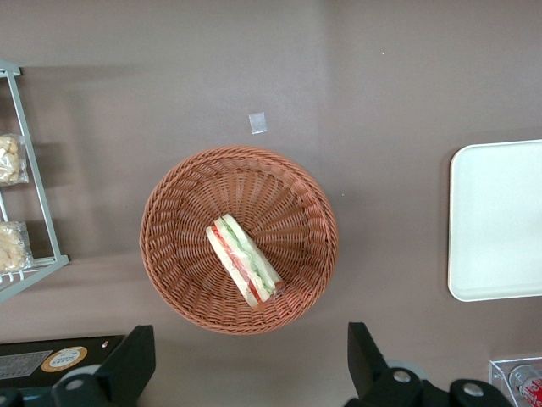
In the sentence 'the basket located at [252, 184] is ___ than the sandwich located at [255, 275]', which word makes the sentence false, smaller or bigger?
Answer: smaller
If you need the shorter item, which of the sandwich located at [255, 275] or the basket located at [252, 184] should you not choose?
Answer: the basket
